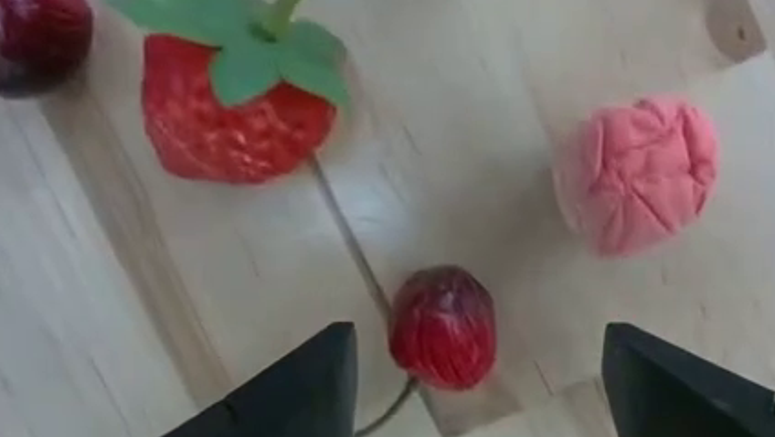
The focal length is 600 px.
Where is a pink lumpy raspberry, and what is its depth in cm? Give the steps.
Location: (638, 170)
Opposite edges: (558, 196), (716, 157)
Span in the image = sqrt((716 - 558)^2 + (196 - 157)^2) = 163 px
Physical span ≈ 2.6 cm
Distance from the camera = focal length * physical span / span in the image = 600 * 2.6 / 163 = 9.6 cm
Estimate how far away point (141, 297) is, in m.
0.12
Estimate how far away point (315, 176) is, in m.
0.12
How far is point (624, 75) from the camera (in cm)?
11.1
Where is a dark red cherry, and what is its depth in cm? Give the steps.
Location: (443, 326)
Opposite edges: (443, 266), (443, 388)
Span in the image = 388 - 266 = 122 px
Physical span ≈ 2.3 cm
Distance from the camera = focal length * physical span / span in the image = 600 * 2.3 / 122 = 11.3 cm
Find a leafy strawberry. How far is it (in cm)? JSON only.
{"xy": [233, 94], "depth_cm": 8.3}
